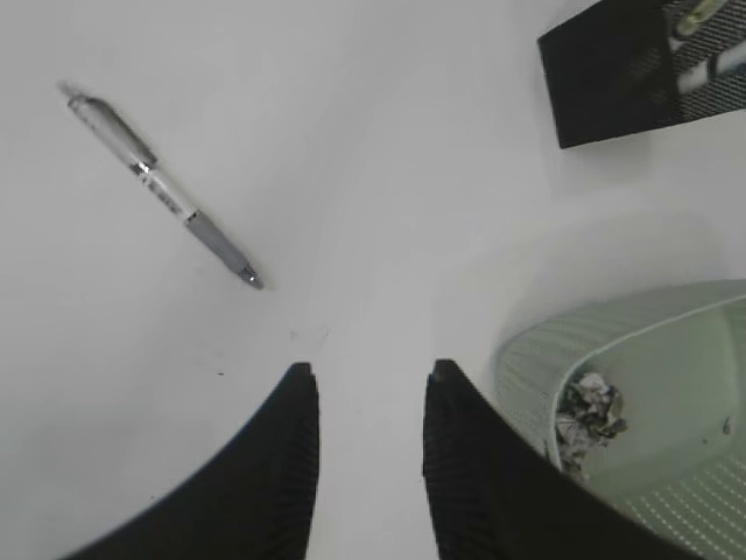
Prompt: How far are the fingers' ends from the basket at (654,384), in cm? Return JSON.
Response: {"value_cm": 33.8}

